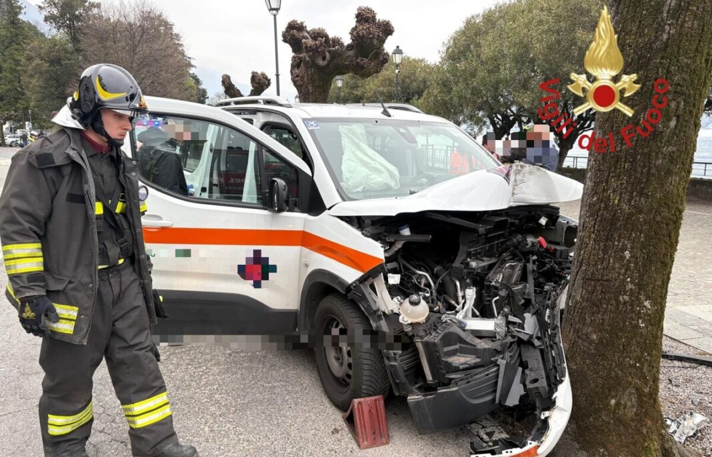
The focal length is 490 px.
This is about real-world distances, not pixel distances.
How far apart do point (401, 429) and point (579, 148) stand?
6.60 ft

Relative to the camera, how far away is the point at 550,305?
292 centimetres

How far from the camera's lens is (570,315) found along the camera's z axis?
2703mm

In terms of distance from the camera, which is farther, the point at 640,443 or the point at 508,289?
the point at 508,289

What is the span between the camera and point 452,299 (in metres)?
3.10

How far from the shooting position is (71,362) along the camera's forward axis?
7.92 feet

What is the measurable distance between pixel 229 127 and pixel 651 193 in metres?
2.75

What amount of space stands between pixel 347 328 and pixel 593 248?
1.49 meters

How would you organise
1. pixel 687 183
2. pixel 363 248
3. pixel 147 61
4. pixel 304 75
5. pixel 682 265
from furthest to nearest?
pixel 147 61
pixel 304 75
pixel 682 265
pixel 363 248
pixel 687 183

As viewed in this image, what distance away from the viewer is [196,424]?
316cm

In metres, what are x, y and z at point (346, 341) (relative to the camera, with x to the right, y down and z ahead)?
(-0.06, 0.73, 3.13)

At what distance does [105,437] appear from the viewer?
9.84ft

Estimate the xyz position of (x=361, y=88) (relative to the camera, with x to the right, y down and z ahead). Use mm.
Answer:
(407, -11386, 39594)

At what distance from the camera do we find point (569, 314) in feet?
8.90

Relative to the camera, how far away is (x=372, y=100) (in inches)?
1470

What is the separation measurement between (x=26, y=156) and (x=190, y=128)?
4.99 feet

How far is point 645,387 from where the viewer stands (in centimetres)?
252

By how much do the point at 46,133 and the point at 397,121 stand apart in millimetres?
2591

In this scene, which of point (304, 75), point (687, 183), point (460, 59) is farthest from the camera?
point (460, 59)

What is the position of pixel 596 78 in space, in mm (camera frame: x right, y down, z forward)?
(1203, -751, 2438)

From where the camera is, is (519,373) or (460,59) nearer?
(519,373)

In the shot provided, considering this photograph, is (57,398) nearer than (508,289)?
Yes

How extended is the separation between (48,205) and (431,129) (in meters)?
2.99
